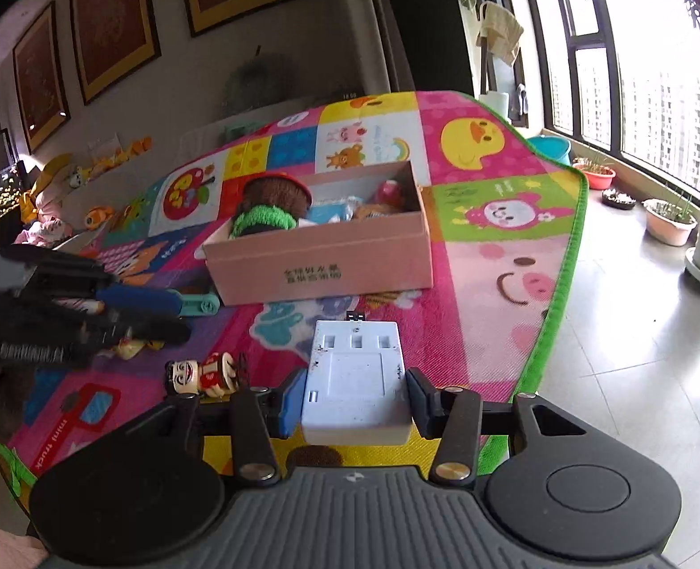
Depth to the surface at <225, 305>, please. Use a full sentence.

The surface at <225, 305> has a depth from the camera of 31.0 cm.

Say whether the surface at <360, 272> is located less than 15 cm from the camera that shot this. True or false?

False.

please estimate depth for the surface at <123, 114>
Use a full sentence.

Seen from the camera, the surface at <123, 114> lies at a depth of 137.9 cm.

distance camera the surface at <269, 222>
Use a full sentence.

The surface at <269, 222> lies at roughly 29.9 cm from the camera.

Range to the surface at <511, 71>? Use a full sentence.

The z-distance from the camera to the surface at <511, 71> is 269.3 cm.

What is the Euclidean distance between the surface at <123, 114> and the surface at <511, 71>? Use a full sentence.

distance from the surface at <123, 114> to the surface at <511, 71> is roughly 352.0 cm

